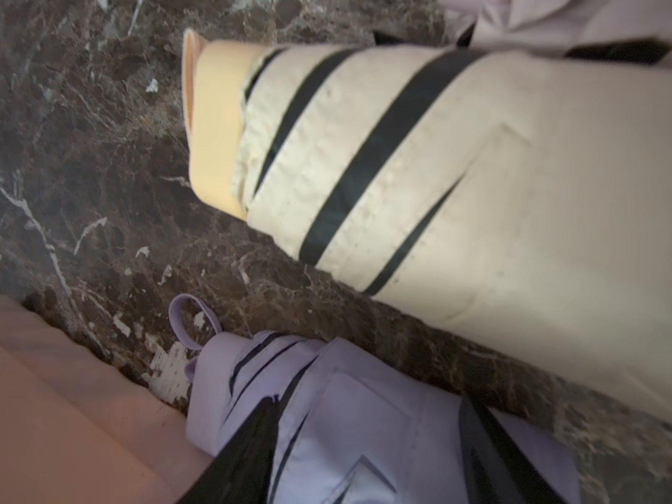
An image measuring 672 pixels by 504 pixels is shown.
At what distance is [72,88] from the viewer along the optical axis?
22.6cm

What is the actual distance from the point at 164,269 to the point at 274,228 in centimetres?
13.9

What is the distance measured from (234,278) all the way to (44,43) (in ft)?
0.824

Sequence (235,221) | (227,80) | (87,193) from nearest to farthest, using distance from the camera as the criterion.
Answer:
1. (227,80)
2. (235,221)
3. (87,193)

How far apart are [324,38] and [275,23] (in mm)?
33

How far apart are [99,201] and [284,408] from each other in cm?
20.3

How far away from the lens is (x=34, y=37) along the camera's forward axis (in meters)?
0.244

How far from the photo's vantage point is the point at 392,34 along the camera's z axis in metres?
0.136

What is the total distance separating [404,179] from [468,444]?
78 mm

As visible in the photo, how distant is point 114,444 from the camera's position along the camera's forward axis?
135mm

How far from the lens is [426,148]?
6.1 cm

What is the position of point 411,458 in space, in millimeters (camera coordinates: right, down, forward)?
(25, 63, 90)

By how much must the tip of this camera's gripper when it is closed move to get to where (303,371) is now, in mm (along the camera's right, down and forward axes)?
(-24, -5, 24)

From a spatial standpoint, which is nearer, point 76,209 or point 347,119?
point 347,119

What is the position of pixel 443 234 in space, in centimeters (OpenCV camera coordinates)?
(2.3, -0.4, 5.9)

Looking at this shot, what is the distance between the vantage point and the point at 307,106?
0.073 m

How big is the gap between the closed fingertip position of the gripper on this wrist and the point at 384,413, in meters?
0.009

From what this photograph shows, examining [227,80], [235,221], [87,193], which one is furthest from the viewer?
[87,193]

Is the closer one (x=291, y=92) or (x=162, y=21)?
(x=291, y=92)

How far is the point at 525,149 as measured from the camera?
0.053 metres

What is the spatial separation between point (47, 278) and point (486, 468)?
12.30 inches

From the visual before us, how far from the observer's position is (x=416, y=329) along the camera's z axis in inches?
5.08

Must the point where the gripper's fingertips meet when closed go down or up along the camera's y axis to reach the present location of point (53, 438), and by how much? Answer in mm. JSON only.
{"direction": "down", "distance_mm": 24}

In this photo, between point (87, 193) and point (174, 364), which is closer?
point (174, 364)

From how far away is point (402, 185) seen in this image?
0.062 metres

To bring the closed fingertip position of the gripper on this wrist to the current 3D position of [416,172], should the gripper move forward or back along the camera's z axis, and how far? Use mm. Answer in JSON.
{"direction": "back", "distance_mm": 33}

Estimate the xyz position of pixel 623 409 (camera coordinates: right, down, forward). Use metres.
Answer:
(0.110, 0.056, 0.100)
